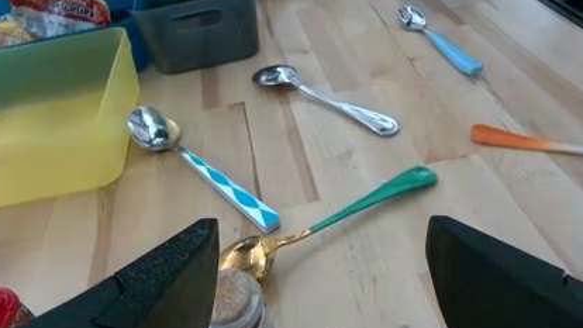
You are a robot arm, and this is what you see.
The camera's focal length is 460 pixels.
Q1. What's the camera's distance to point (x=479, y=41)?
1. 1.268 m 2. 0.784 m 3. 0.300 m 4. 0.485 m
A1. 4

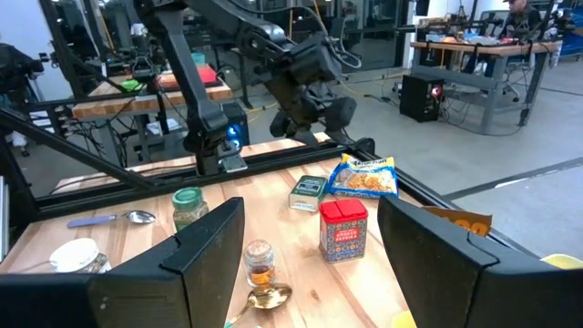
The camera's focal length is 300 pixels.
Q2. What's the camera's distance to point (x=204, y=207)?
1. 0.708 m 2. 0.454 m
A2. 2

